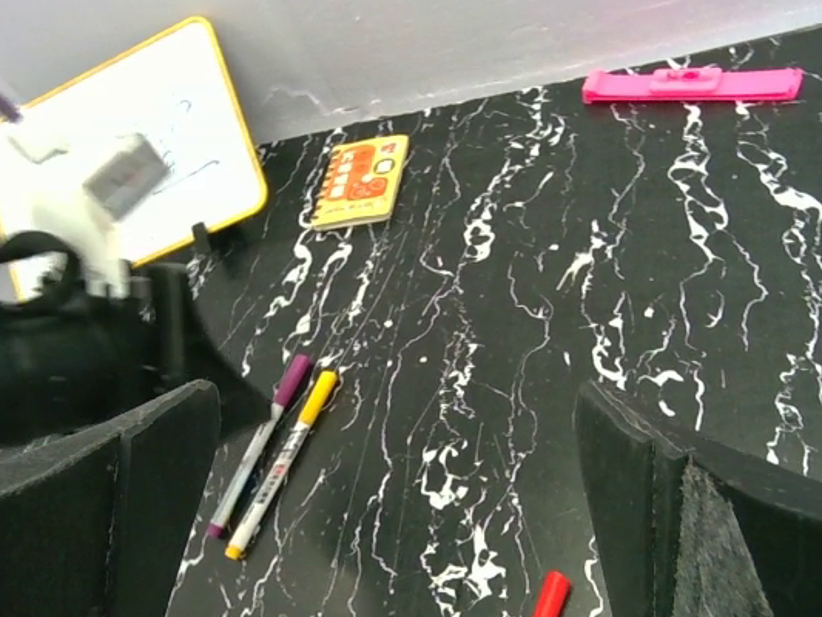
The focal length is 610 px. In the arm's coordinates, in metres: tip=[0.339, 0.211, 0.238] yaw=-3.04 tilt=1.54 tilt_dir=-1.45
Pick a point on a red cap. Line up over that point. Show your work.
Red cap: pixel (555, 582)
Where the gripper would land: (579, 596)
Offset right in the picture ≈ -0.010 m
Offset up in the picture ≈ 0.005 m
Picture right, in the arm's axes = (cos(yaw), sin(yaw)) = (cos(-3.04), sin(-3.04)) = (-0.995, -0.101)
Picture up, in the arm's axes = (-sin(yaw), cos(yaw)) = (0.101, -0.995)
Move = offset right × picture right + offset up × picture up = -0.010 × (-0.995, -0.101) + 0.005 × (0.101, -0.995) = (0.010, -0.004) m
New position = tip + move = (0.339, 0.211) + (0.010, -0.004) = (0.349, 0.207) m
Length of the move = √(0.010² + (-0.004)²) = 0.011 m
Lined up before moving (within 0.02 m)? 0.011 < 0.02, so yes
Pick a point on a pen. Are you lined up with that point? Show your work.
Pen: pixel (326, 381)
Where the gripper would land: (579, 596)
Offset right in the picture ≈ -0.155 m
Offset up in the picture ≈ 0.160 m
Picture right, in the arm's axes = (cos(yaw), sin(yaw)) = (cos(-3.04), sin(-3.04)) = (-0.995, -0.101)
Picture up, in the arm's axes = (-sin(yaw), cos(yaw)) = (0.101, -0.995)
Move = offset right × picture right + offset up × picture up = -0.155 × (-0.995, -0.101) + 0.160 × (0.101, -0.995) = (0.170, -0.144) m
New position = tip + move = (0.339, 0.211) + (0.170, -0.144) = (0.509, 0.067) m
Length of the move = √(0.170² + (-0.144)²) = 0.223 m
Lined up (within 0.02 m)? 0.223 ≥ 0.02, so no
